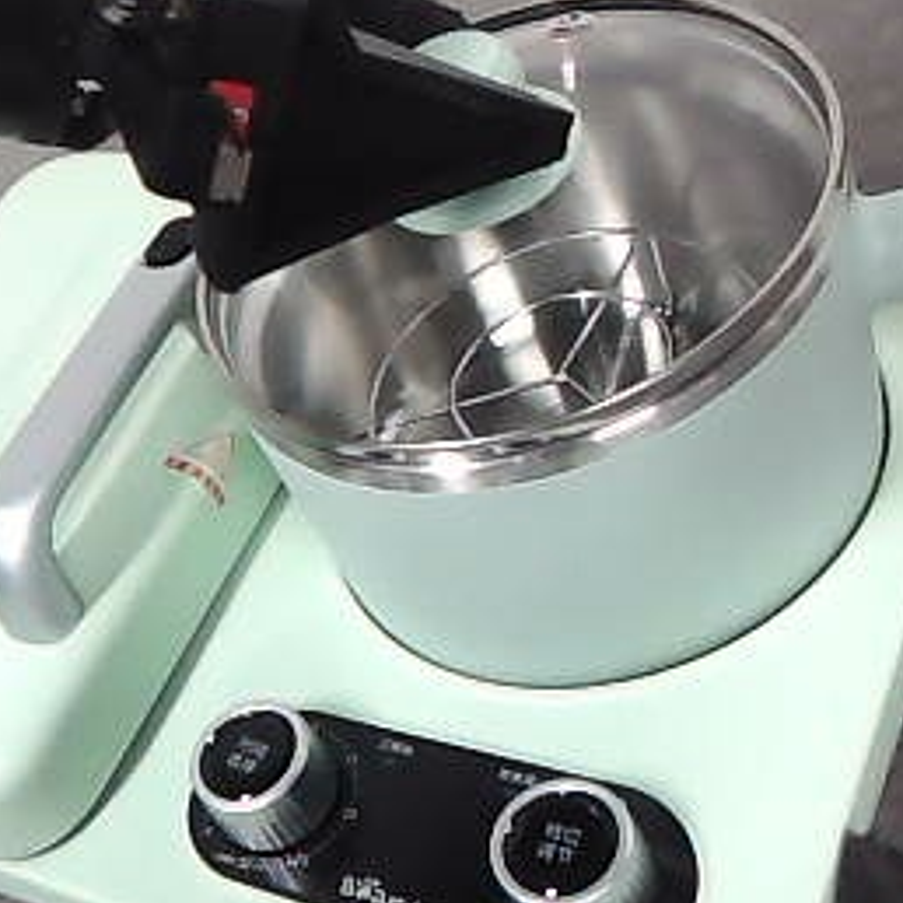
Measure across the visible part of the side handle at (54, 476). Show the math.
Real size ≈ 10.3 cm
Endpoints: (5, 626), (119, 284)
Size in the image = √((119 - 5)² + (626 - 284)²) = 360 px
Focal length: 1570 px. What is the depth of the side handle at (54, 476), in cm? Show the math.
Distance from the camera = focal length · real size / size in the image = 1570 · 10.3 / 360 = 44.9 cm
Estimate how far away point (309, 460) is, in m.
0.360
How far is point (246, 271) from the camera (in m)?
0.353
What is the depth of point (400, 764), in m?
0.398
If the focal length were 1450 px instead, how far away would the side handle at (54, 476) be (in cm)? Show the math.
Distance from the camera = focal length · real size / size in the image = 1450 · 10.3 / 360 = 41.5 cm
